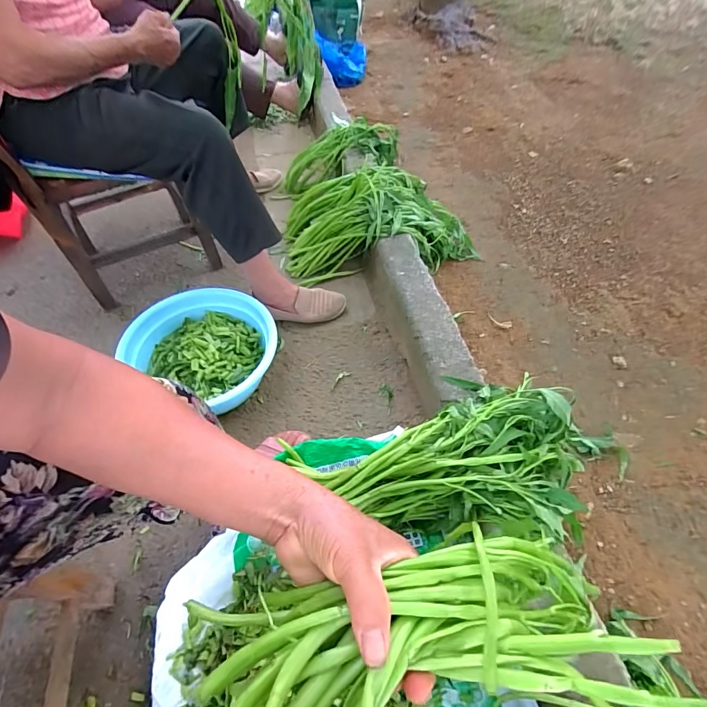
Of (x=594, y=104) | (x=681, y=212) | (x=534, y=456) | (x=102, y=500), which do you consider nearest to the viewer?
(x=102, y=500)

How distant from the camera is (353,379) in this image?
88.0cm

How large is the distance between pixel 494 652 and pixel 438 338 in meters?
0.591

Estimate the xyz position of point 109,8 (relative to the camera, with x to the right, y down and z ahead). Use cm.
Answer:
(-48.5, -67.8, 81.2)

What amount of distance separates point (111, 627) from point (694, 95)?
8.610 feet

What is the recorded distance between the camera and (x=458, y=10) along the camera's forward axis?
218.0 cm

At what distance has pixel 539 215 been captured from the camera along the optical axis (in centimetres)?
124.0

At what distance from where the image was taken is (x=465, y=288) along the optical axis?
41.06 inches

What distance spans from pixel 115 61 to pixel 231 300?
0.454 metres

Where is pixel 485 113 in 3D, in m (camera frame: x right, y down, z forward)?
(0.520, -0.947, 1.674)

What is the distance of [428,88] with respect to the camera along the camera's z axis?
180.9 centimetres

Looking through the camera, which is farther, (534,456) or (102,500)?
(534,456)

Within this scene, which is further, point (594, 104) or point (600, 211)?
point (594, 104)

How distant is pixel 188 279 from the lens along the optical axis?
1.087 m

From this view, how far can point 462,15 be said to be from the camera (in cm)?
213.4

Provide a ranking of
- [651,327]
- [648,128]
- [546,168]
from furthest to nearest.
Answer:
1. [648,128]
2. [546,168]
3. [651,327]

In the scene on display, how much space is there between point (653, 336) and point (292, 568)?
99.6 centimetres

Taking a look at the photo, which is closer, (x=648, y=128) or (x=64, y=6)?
(x=64, y=6)

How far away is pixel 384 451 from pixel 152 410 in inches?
14.72

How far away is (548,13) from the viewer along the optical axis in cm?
219.7

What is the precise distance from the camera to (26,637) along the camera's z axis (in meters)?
0.573

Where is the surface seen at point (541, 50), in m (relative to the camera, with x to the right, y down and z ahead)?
(0.903, -1.455, 2.058)

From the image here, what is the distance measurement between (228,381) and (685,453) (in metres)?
0.866
